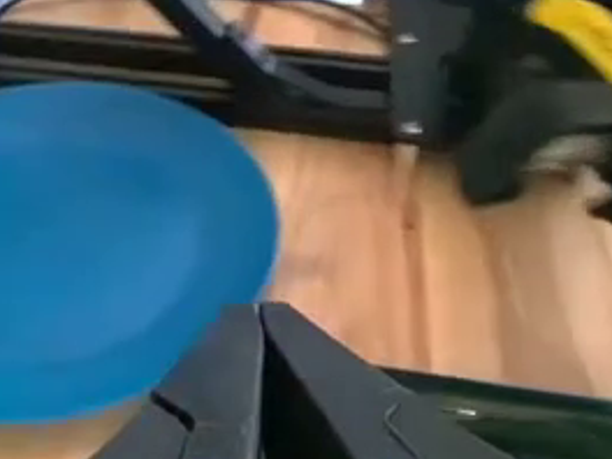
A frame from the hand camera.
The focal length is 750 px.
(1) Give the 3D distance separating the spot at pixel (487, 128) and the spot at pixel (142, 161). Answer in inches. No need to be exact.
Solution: Looks like 9 in.
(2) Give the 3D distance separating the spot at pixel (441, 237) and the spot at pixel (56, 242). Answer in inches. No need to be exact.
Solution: Looks like 8 in.
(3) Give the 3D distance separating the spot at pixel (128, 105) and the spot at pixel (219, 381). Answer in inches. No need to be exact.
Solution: Looks like 16 in.
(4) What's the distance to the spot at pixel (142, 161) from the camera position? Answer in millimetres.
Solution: I'd estimate 439 mm.
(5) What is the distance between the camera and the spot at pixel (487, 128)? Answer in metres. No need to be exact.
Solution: Its depth is about 0.27 m.
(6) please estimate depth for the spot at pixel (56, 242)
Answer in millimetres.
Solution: 390 mm from the camera.
